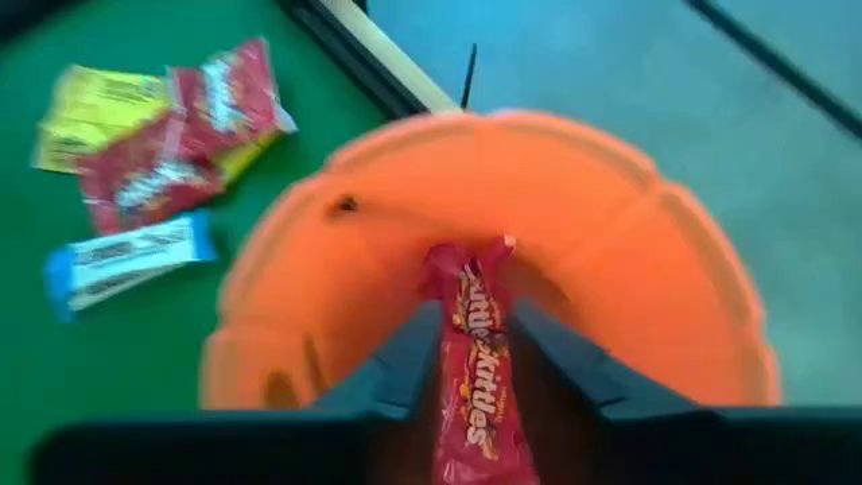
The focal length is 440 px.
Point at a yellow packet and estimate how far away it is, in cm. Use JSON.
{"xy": [100, 96], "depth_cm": 30.1}
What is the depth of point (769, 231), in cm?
121.0
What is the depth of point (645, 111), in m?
1.30
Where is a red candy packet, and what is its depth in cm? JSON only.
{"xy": [482, 450], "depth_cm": 22.5}
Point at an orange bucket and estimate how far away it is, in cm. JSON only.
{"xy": [626, 264], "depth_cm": 19.3}
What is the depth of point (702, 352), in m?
0.16
